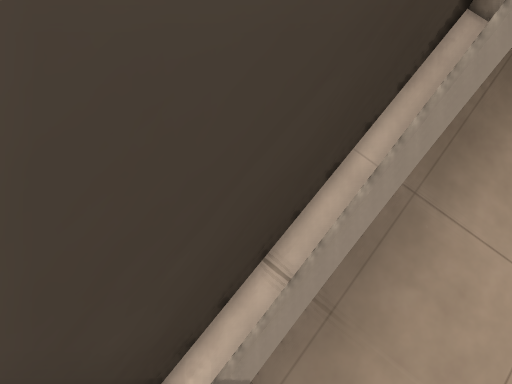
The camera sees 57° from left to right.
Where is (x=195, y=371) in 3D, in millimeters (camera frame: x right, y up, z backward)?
(-128, -380, -1006)

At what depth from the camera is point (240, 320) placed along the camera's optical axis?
41.71 inches

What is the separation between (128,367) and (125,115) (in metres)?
0.42

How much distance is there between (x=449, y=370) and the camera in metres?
1.07

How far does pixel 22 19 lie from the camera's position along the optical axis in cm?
10.2

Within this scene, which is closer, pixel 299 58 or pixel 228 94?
pixel 228 94

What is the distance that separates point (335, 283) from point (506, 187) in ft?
1.86

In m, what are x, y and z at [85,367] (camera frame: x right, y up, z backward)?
(-0.126, -0.129, -0.350)

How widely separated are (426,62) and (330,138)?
35.10 inches

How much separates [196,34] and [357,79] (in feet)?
1.36

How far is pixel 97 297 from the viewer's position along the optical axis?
268 millimetres

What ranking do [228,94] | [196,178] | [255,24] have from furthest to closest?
[196,178] → [228,94] → [255,24]

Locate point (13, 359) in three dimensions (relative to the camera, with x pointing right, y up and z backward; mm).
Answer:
(-114, -79, -223)

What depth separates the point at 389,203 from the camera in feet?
4.02

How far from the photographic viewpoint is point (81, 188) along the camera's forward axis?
17.2 centimetres

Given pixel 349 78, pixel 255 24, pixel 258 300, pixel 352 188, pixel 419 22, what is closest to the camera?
pixel 255 24

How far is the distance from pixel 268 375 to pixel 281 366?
3.4 centimetres

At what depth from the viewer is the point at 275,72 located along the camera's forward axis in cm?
27.6

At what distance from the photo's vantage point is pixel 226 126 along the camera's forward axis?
264 millimetres

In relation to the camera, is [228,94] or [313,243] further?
[313,243]

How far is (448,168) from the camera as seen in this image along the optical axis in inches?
50.76

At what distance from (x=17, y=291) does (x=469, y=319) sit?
1.15 m
